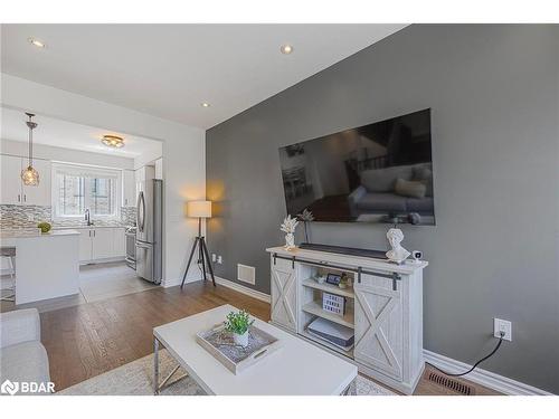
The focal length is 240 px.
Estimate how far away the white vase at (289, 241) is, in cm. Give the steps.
Edge pixels: (288, 232), (290, 249)
Physical size ≈ 17.7 cm
Apparent size = √((290 − 288)² + (249 − 232)²) = 17 px
Depth = focal length × physical size / apparent size = 240 × 17.7 / 17 = 249.9 cm
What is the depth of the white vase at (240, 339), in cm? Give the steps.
Edge pixels: (243, 332), (243, 348)
Physical size ≈ 8.5 cm
Apparent size = 348 − 332 = 16 px
Depth = focal length × physical size / apparent size = 240 × 8.5 / 16 = 127.5 cm
